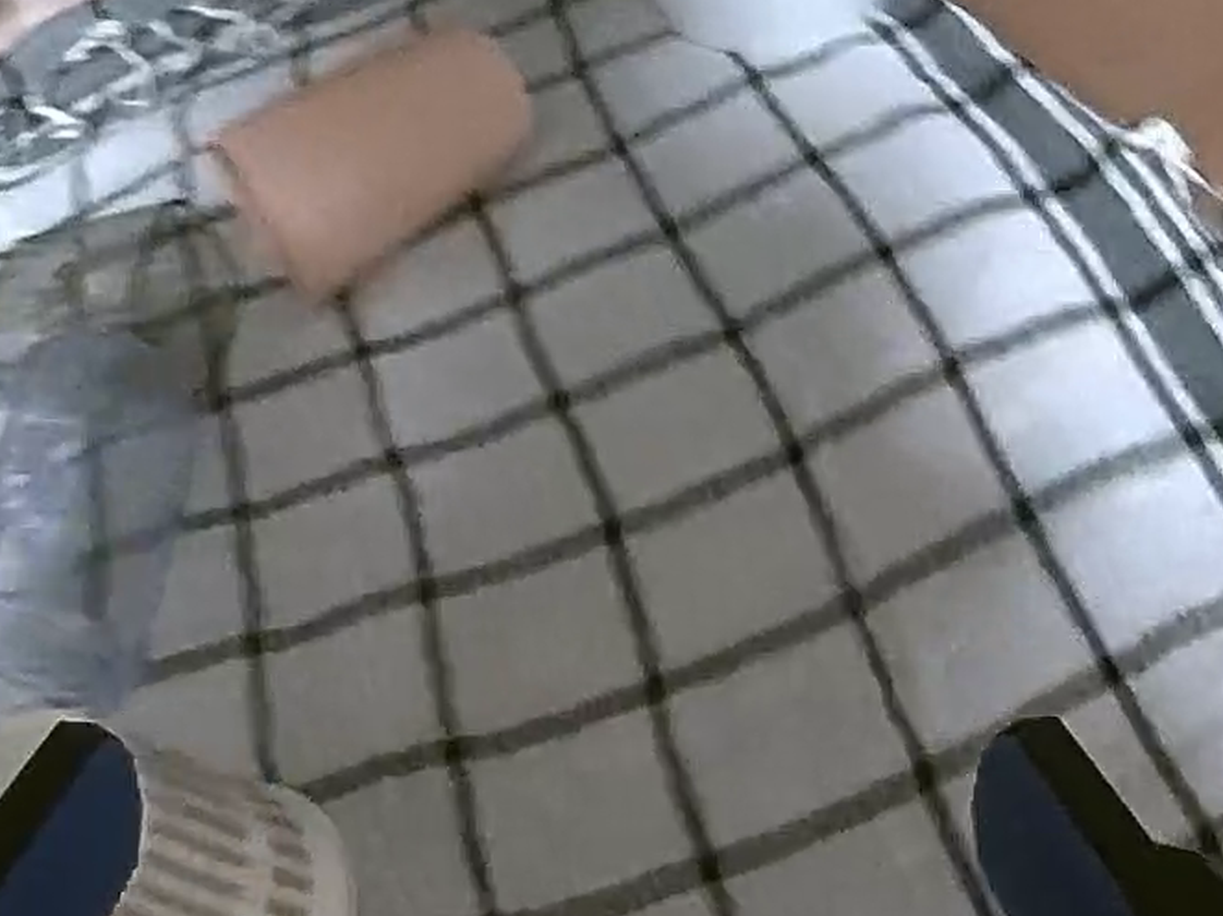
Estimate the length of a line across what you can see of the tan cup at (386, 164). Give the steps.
Real size ≈ 6.6 cm
Endpoints: (338, 71), (422, 231)
Apparent size = √((422 − 338)² + (231 − 71)²) = 181 px
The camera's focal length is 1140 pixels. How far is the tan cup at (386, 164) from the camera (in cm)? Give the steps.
Distance from the camera = focal length × real size / apparent size = 1140 × 6.6 / 181 = 41.6 cm
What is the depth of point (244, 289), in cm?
44.1
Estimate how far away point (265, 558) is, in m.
0.361
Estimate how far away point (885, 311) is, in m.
0.353
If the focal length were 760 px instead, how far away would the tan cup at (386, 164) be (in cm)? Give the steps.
Distance from the camera = focal length × real size / apparent size = 760 × 6.6 / 181 = 27.7 cm
